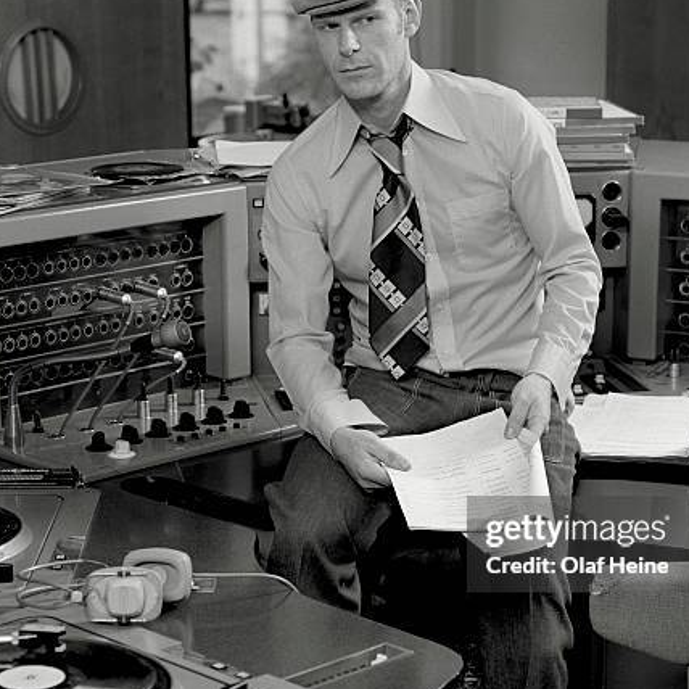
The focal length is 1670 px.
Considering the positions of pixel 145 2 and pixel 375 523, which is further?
pixel 145 2

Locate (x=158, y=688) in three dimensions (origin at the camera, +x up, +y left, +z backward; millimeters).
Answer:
(-359, 194, -1743)

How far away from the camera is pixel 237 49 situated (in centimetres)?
703

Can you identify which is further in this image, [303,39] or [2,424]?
[303,39]

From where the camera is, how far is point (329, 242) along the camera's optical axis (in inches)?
112

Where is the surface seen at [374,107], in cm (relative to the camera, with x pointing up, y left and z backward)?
(39, -5, -278)

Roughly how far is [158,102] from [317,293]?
2.54 meters

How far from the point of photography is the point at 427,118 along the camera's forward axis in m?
2.78

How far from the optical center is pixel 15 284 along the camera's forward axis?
2.91 meters

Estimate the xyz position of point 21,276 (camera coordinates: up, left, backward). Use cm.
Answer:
(12, 56, -292)

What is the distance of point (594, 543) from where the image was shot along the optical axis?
2781 mm

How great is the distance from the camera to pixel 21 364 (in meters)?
2.94

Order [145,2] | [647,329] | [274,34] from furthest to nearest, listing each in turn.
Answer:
[274,34], [145,2], [647,329]

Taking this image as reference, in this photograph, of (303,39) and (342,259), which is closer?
(342,259)

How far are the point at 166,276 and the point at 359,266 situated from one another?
494 millimetres

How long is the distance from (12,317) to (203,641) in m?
1.11

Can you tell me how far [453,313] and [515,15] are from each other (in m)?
3.22

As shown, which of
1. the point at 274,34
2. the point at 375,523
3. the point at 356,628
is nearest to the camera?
the point at 356,628

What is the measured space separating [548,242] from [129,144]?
8.49 feet

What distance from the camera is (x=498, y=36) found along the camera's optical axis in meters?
5.85

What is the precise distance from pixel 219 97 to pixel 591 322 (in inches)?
173

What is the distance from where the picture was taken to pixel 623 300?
330 centimetres

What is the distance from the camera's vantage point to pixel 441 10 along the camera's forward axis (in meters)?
5.81
